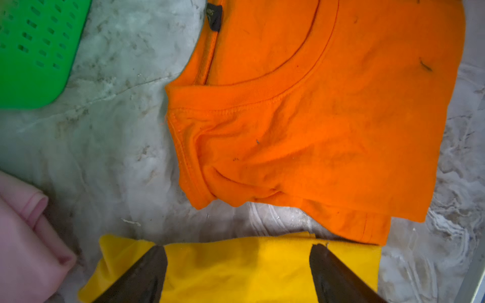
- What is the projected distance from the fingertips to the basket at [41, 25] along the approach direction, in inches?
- 2.9 inches.
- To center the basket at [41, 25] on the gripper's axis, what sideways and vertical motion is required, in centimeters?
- 13.1 centimeters left, then 11.0 centimeters up.
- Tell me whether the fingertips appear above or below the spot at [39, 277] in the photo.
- Above.
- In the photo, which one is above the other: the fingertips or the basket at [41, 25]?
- The basket at [41, 25].
